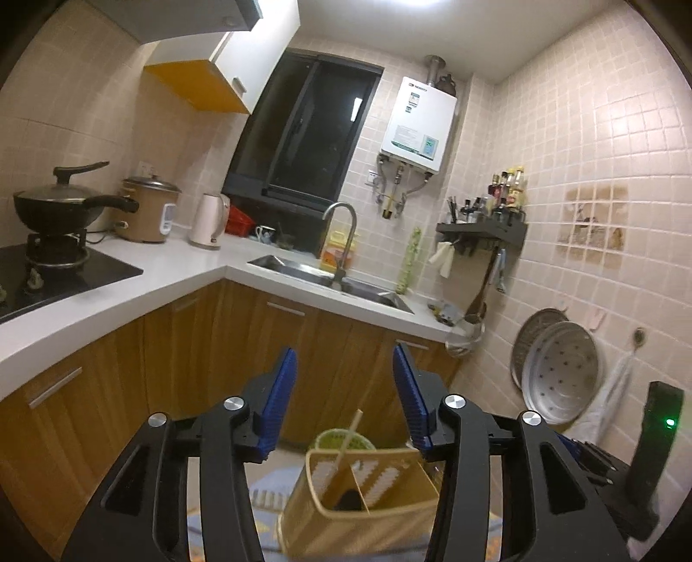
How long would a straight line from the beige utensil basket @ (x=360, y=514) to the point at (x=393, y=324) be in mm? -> 841
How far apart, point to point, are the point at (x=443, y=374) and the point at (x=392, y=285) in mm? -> 634
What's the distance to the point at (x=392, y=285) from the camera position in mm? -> 1532
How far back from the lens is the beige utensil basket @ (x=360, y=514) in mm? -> 152
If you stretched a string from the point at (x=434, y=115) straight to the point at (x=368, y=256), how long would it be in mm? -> 926
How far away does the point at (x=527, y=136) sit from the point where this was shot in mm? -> 860
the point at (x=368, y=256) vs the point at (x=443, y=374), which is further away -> point at (x=368, y=256)
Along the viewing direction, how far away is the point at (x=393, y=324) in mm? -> 976
